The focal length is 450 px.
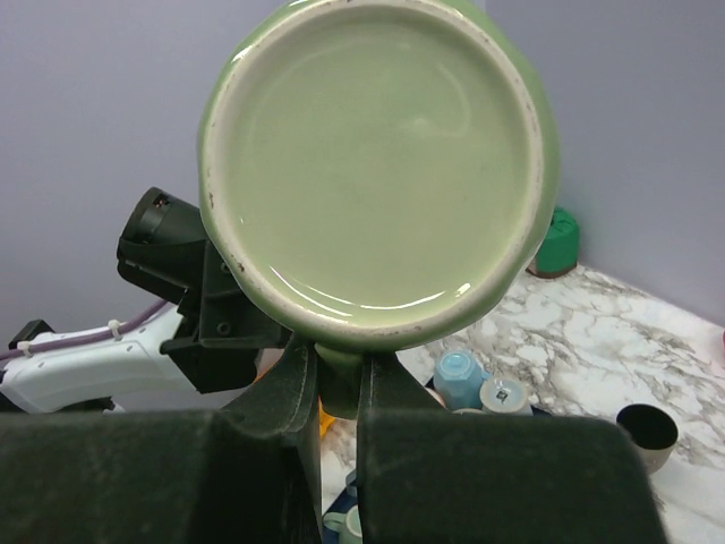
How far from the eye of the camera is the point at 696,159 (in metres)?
0.640

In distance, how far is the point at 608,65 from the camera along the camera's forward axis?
2.232 feet

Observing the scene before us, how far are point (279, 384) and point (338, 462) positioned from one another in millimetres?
696

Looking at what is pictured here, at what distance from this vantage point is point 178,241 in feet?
0.938

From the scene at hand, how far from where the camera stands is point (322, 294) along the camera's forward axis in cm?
10.0

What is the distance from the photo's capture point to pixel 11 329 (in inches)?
24.68

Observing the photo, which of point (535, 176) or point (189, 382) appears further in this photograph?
point (189, 382)

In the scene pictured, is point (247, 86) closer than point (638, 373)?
Yes

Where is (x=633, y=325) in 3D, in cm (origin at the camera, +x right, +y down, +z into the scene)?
(47.5, 9.1, 78.0)

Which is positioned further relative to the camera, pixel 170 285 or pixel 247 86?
pixel 170 285

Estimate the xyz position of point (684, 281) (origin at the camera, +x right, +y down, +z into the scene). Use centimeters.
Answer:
(54.8, 1.2, 75.5)

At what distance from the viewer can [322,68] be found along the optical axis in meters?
0.090

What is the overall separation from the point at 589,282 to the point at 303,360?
91.0cm

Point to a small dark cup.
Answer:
(648,428)

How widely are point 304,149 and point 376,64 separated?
0.022 m

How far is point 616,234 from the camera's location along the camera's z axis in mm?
829

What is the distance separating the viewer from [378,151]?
9.2 centimetres

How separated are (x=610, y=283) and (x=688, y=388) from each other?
256 mm
